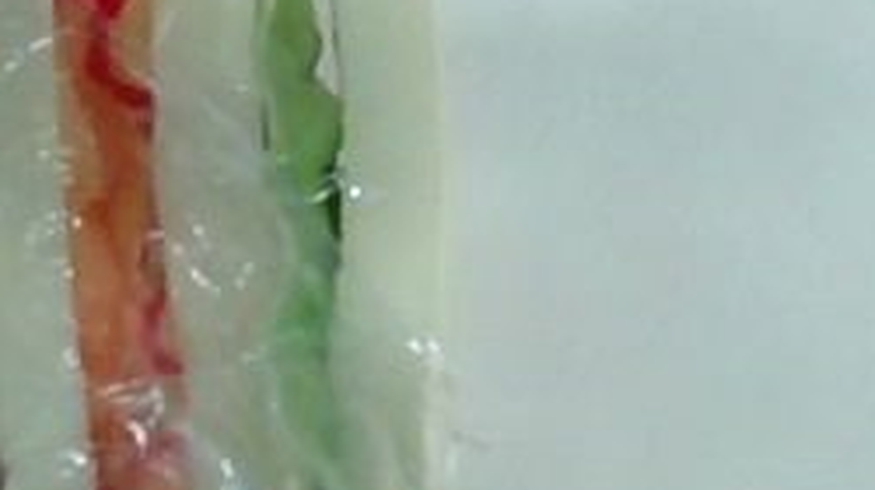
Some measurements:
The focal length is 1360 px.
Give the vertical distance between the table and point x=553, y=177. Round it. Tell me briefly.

Relative to the table, the height of point x=553, y=177 is 0 cm.

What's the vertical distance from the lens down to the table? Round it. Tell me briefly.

The lens's height over the table is 26 cm.

